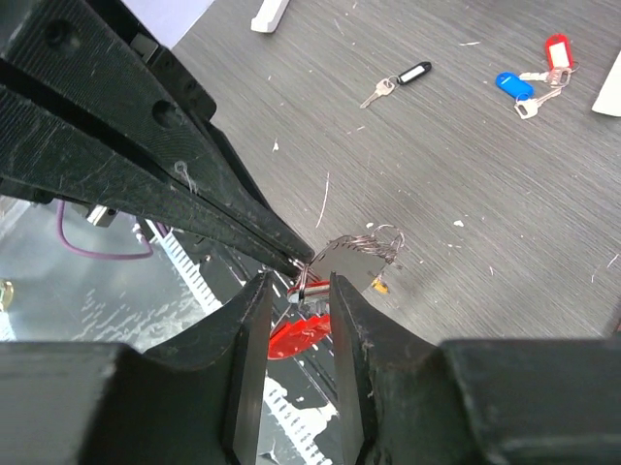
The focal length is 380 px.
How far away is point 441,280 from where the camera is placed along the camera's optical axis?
0.441 meters

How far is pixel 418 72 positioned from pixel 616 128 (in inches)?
9.11

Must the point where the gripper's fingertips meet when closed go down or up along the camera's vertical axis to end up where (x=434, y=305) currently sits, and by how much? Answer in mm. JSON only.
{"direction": "down", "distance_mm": 62}

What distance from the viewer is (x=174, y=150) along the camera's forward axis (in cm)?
12.1

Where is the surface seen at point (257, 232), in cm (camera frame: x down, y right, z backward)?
(-0.2, -1.8, -14.4)

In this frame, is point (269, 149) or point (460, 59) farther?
point (269, 149)

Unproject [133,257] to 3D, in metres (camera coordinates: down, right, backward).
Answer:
(0.032, -0.274, -0.605)

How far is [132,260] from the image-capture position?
61.9 cm

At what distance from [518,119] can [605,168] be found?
0.344 feet

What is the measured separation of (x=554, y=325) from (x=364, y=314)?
0.388 m

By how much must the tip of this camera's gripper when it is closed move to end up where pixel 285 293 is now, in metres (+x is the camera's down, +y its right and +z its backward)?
(0.057, -0.024, -0.359)

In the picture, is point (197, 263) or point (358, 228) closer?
point (358, 228)

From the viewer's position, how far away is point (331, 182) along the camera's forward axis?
1.705 feet

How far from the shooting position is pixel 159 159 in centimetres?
12.0

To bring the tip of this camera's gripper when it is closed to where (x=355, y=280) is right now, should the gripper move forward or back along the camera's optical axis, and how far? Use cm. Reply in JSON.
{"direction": "forward", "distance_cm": 4.8}

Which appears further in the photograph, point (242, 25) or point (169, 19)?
point (169, 19)

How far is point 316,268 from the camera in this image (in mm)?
169

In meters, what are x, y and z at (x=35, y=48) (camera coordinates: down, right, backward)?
(-0.044, -0.063, -0.087)

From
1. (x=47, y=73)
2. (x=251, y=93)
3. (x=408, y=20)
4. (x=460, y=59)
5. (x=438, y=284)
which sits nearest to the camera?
(x=47, y=73)

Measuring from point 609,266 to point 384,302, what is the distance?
0.233 meters

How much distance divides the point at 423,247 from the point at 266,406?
0.281 metres

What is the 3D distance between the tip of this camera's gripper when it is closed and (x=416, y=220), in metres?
0.349

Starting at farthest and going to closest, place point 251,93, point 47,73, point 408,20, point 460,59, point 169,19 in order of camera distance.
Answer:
point 169,19 > point 251,93 > point 408,20 > point 460,59 > point 47,73

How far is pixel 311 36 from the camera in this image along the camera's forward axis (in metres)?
0.585

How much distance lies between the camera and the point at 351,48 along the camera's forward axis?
55.4cm

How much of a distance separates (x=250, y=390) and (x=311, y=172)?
462 mm

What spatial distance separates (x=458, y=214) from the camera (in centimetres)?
45.1
